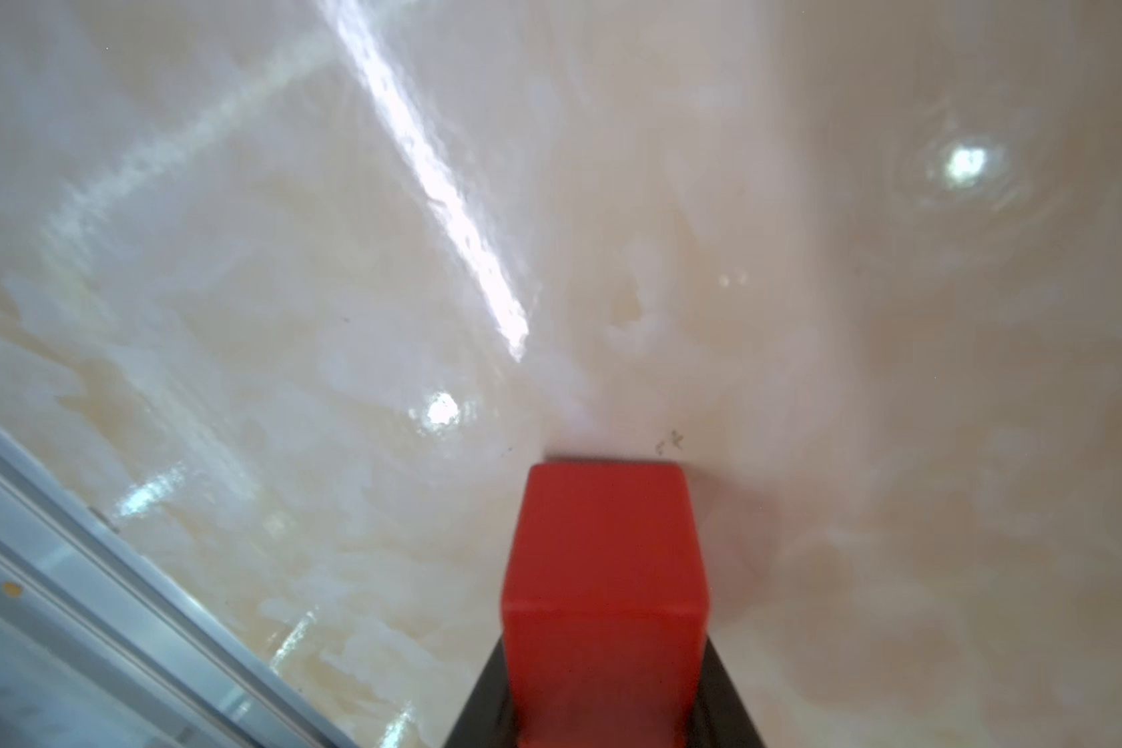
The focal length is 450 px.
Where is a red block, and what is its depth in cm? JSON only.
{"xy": [603, 582], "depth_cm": 6.4}
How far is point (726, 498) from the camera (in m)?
0.091
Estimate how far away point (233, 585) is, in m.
0.119
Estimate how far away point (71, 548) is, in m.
0.117
